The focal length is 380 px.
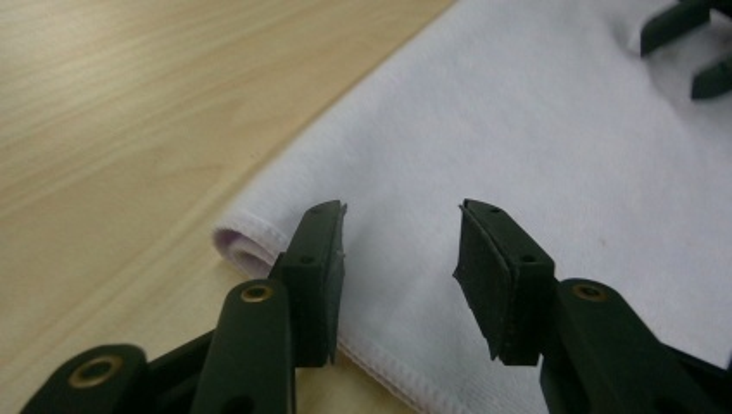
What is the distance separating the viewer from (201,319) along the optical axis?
0.384ft

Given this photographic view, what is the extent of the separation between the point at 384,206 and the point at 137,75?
0.396 ft

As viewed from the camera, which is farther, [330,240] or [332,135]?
[332,135]

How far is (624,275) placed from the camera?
164 millimetres

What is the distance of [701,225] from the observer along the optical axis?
0.188m

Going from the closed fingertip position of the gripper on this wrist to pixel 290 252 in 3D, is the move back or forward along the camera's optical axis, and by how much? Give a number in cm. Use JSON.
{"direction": "back", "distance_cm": 3.6}

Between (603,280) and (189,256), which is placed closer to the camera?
(189,256)

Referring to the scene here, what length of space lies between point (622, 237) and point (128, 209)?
0.208 metres

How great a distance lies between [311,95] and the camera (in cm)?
17.9

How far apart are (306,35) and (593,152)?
164 millimetres

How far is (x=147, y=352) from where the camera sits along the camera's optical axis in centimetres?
10.9

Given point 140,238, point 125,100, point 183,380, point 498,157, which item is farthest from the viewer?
point 498,157

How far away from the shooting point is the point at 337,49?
0.201 m

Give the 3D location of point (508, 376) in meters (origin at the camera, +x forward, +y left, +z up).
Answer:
(0.115, -0.044, -0.052)

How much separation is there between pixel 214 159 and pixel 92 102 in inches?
2.14

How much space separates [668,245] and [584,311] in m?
0.157

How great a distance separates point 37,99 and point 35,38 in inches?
1.39

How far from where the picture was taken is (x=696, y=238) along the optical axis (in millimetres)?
184

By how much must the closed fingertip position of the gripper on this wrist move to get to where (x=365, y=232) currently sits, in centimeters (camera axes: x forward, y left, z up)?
(2.3, 1.0, -0.2)

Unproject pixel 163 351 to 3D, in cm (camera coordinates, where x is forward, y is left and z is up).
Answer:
(11.0, 6.0, -4.3)

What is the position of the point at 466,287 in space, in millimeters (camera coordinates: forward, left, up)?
(97, -26, -21)

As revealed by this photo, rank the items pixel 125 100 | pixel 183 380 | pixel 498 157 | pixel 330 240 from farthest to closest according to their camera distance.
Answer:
pixel 498 157, pixel 125 100, pixel 330 240, pixel 183 380

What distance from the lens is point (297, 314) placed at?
7.4cm

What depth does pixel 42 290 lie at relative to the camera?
0.111m

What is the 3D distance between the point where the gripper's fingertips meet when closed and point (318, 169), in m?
0.044

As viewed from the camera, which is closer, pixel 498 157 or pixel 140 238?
pixel 140 238

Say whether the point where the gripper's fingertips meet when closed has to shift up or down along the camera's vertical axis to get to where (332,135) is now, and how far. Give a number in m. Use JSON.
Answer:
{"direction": "up", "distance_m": 0.037}
